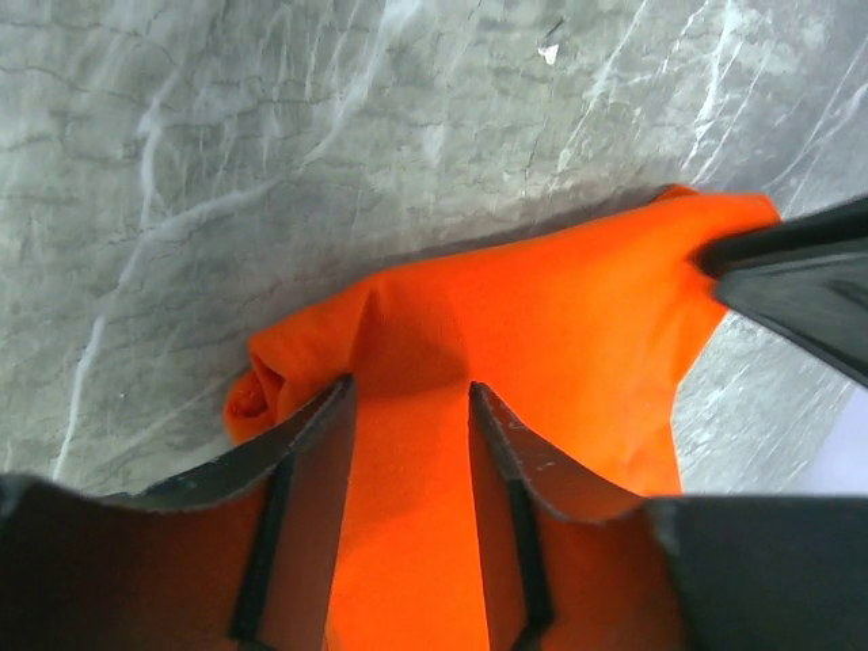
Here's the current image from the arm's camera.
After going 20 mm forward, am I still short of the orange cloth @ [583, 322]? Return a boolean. True
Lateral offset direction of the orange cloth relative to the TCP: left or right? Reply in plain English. To bring the tool in line with the orange cloth, nudge it right.
